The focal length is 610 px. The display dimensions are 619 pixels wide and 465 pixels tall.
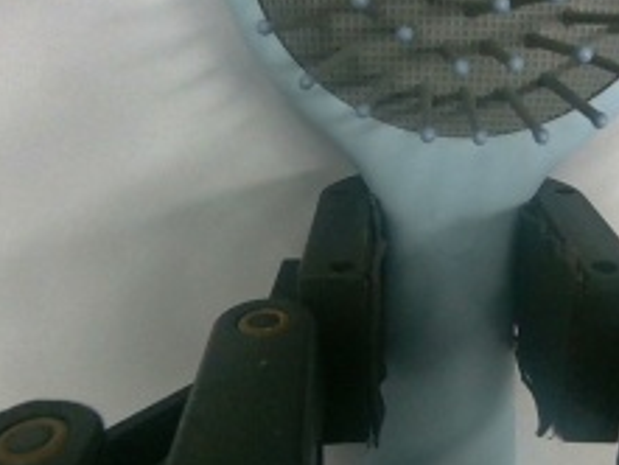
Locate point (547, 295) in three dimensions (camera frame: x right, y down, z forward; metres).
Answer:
(0.030, 0.008, 0.073)

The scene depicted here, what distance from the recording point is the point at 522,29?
0.237 ft

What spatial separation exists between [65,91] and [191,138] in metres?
0.022

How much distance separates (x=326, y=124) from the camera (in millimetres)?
80

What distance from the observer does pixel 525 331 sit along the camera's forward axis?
0.082 m

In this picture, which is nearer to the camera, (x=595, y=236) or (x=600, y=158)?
(x=595, y=236)

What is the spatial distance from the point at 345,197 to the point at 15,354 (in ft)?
0.236

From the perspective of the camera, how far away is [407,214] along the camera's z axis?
0.081m

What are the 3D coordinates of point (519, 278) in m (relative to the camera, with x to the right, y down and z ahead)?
(0.029, 0.007, 0.083)

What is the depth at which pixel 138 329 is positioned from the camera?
0.115 m

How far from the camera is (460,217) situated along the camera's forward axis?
8.0 centimetres

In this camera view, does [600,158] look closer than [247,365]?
No

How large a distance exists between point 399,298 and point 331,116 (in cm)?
2.7

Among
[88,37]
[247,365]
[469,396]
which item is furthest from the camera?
[88,37]

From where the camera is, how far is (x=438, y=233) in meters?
0.081

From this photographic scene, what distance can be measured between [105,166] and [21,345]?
0.037 metres

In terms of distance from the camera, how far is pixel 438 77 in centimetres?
7.5

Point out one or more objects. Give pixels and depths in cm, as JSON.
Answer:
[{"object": "light blue plastic hairbrush", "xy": [446, 292], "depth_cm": 8.3}]
